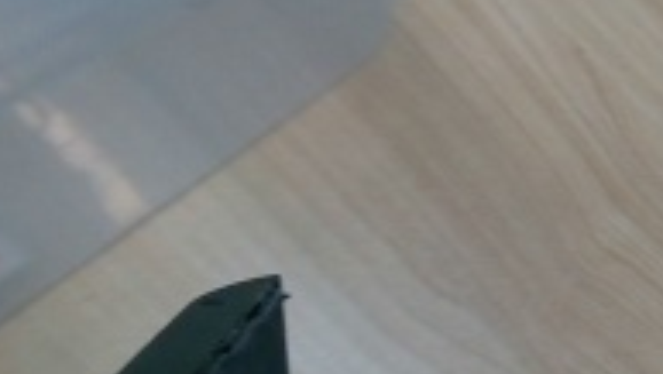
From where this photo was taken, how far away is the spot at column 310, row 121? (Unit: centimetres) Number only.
22.0
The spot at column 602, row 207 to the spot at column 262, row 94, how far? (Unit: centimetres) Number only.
10.7
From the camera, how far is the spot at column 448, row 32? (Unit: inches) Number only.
9.4
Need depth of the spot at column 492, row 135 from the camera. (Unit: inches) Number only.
9.0
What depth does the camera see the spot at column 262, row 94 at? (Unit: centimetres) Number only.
22.0
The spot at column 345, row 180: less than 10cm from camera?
No
